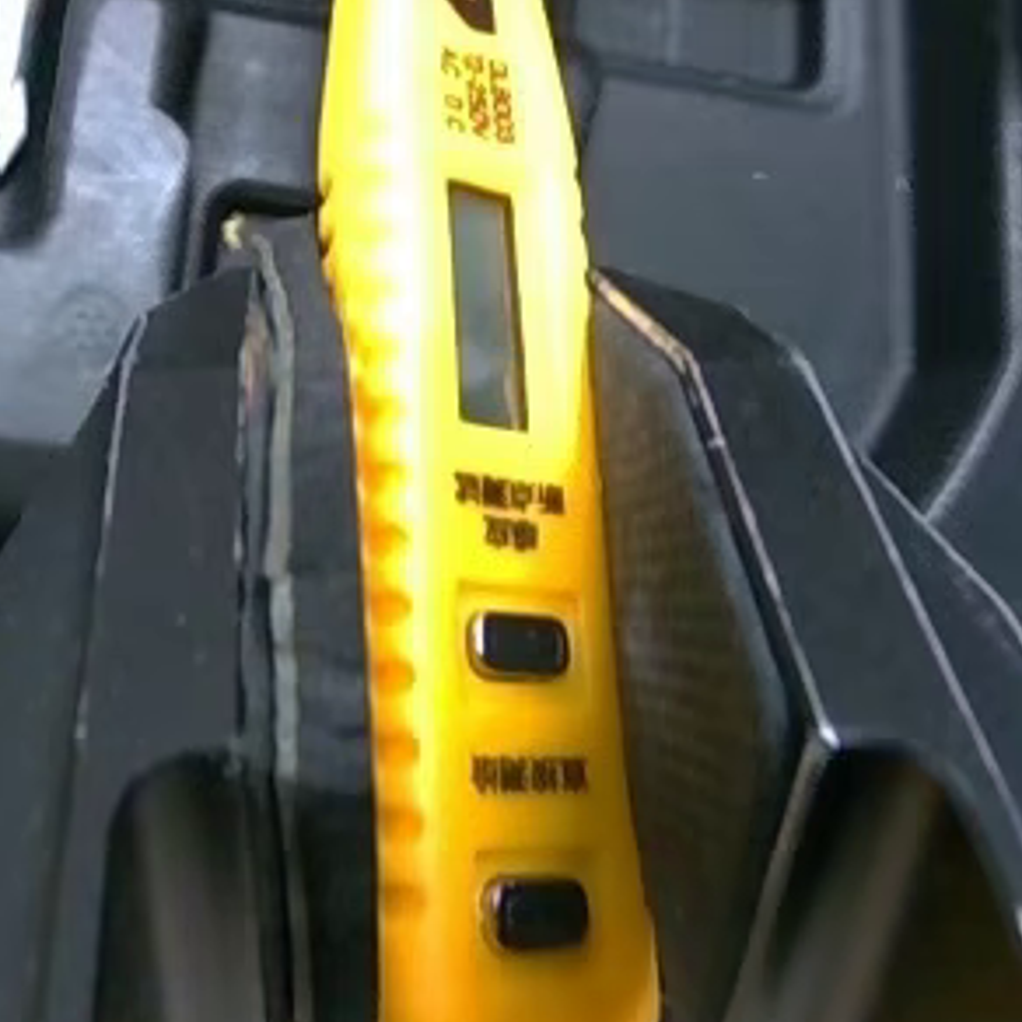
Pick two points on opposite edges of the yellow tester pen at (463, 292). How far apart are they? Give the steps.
Physical size ≈ 1.7 cm
Edges: (338, 302), (586, 284)
Apparent size = √((586 − 338)² + (302 − 284)²) = 249 px
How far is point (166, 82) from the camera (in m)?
0.107
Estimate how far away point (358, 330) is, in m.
0.086
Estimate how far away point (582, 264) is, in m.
0.092
